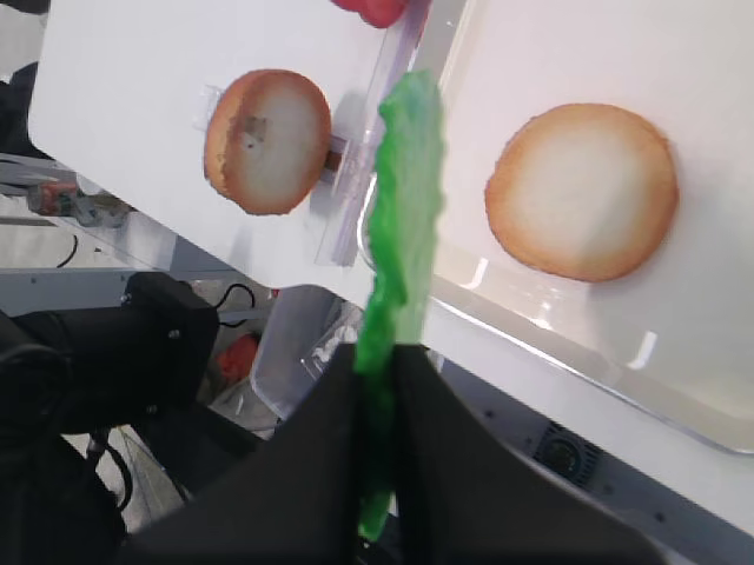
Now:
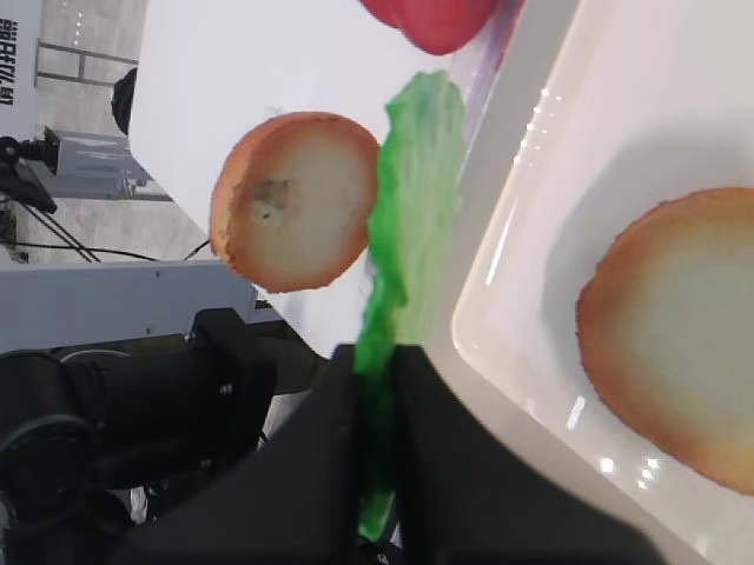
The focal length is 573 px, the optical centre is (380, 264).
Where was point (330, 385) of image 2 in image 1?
on the gripper
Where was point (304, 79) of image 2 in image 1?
[242, 60]
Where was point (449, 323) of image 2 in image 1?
hidden
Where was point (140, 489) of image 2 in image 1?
[87, 434]
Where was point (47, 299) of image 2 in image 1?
out of view
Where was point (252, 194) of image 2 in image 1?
[242, 126]
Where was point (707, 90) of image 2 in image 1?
[552, 51]
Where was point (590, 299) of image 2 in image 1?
[493, 186]
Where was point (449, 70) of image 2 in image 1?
[375, 46]
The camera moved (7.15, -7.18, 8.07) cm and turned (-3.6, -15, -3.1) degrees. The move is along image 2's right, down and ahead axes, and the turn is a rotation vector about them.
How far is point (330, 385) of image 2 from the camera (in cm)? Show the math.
Match in image 1: it moves with the camera, so can't triangulate
Depth by eye ≈ 9.8 cm
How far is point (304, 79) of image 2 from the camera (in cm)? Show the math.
Match in image 1: (242, 60)
Lens distortion: small
With the camera's turn undone = (242, 60) rotated by (3.6, 15, 3.1) degrees = (405, 21)
Shift in x = 405 - 304 = 101 px
Pixels from centre = 405 - 380 = 25 px
Depth = (focal length * move right - pixels from centre * move ahead) / shift = (573 * 7.15 - 25 * 8.07) / 101 = (4096.95 - 201.75) / 101 = 3895.2 / 101 = 38.6 cm
